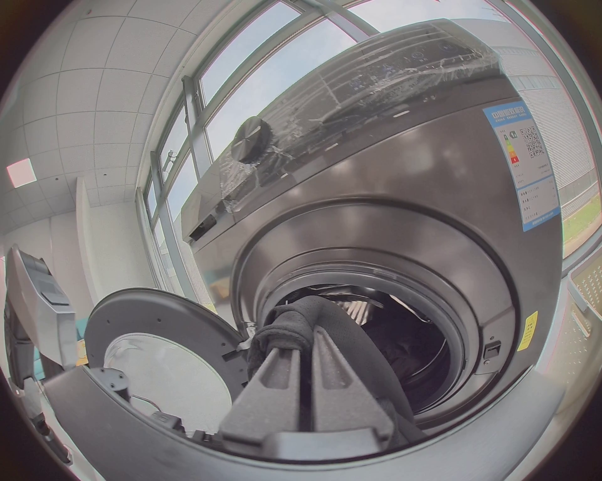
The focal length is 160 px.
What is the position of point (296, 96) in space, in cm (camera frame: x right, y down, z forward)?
(-0.6, -15.7, 14.1)

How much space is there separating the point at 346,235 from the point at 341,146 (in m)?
0.086

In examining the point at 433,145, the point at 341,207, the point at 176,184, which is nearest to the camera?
the point at 433,145

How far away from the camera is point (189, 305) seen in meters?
0.251

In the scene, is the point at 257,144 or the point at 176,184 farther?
the point at 176,184

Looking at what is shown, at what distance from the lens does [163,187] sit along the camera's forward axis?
194.7 cm

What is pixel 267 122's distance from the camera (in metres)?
0.163

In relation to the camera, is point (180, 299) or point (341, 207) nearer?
point (341, 207)

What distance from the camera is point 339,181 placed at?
143mm

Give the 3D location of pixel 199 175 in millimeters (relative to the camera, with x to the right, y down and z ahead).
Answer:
(-846, -541, 1160)

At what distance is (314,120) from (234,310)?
1.105 feet

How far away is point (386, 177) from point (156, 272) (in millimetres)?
3700

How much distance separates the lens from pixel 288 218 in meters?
0.191

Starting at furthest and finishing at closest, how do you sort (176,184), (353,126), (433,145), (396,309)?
(176,184) > (396,309) > (353,126) > (433,145)

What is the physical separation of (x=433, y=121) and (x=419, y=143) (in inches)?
0.97

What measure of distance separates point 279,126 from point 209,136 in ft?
5.371

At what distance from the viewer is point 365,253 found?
15.7 cm

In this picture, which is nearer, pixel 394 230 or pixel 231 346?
pixel 394 230

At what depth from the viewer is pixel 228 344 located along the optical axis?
258mm

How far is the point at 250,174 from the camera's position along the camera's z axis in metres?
0.183

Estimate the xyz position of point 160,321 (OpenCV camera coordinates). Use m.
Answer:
(-0.257, 0.147, 0.217)

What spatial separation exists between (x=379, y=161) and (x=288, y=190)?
95 mm

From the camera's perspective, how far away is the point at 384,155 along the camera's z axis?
0.118m
